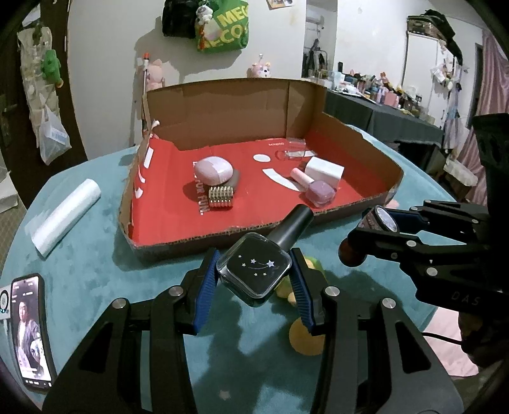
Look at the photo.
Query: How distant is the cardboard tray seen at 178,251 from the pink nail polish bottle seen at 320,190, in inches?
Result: 7.5
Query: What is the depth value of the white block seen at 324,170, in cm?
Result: 28.5
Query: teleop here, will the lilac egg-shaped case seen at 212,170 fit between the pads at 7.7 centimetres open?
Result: Yep
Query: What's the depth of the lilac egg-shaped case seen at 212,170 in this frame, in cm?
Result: 23.8
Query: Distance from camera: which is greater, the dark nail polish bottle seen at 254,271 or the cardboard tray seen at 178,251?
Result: cardboard tray
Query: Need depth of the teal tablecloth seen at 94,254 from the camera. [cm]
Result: 17.9
